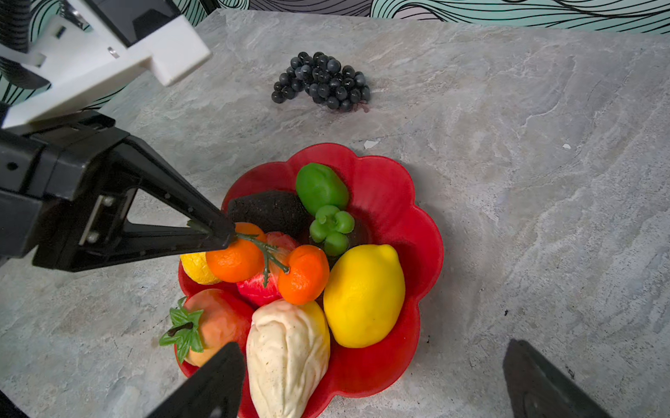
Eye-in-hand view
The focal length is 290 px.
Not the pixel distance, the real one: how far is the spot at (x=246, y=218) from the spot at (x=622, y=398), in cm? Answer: about 35.2 centimetres
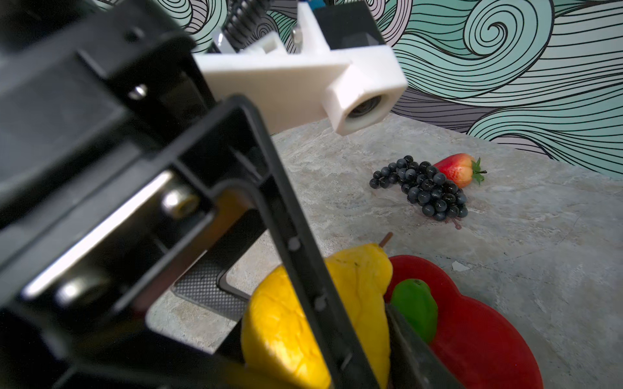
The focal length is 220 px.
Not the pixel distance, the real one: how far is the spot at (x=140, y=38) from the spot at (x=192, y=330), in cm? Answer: about 36.0 centimetres
